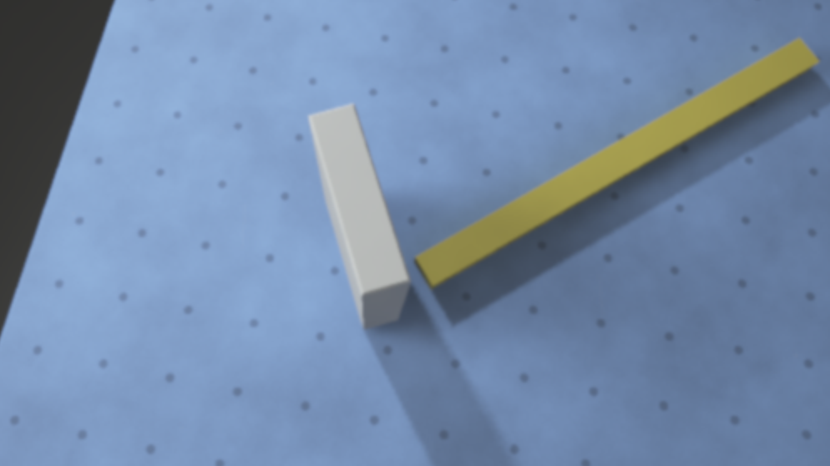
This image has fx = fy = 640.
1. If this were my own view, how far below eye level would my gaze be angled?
74°
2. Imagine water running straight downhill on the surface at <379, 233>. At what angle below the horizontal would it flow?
0°
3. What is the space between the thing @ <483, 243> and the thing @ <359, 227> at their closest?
16 mm
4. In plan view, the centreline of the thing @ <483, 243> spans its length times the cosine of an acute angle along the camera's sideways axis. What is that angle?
31°
